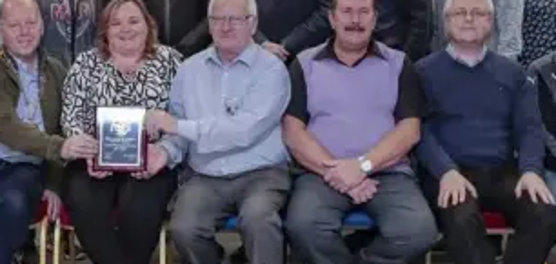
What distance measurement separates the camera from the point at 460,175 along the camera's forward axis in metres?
4.08

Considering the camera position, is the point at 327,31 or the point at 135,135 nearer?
the point at 135,135

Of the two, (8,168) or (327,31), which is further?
(327,31)

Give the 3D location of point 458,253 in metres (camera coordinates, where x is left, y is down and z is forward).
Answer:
(-0.67, 0.45, 3.96)

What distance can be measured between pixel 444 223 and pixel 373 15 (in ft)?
2.79

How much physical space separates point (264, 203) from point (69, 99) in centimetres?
89

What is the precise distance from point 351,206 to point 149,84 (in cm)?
93

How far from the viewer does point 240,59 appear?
4.12 metres

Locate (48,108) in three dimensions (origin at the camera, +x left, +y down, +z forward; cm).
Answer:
(93, -9, 414)

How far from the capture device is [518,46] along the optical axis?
15.5ft

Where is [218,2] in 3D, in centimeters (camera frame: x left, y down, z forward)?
(23, -51, 410)

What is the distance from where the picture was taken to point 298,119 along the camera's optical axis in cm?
413

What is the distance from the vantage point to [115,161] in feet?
13.0

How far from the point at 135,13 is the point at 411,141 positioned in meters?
1.20

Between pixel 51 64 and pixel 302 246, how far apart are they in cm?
127

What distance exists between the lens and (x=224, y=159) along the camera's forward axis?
412 cm

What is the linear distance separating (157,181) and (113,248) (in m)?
0.31

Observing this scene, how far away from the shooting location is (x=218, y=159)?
4115mm

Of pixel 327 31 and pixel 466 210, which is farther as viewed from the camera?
pixel 327 31

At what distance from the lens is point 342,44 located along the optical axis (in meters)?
4.15

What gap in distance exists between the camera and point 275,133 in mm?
4155
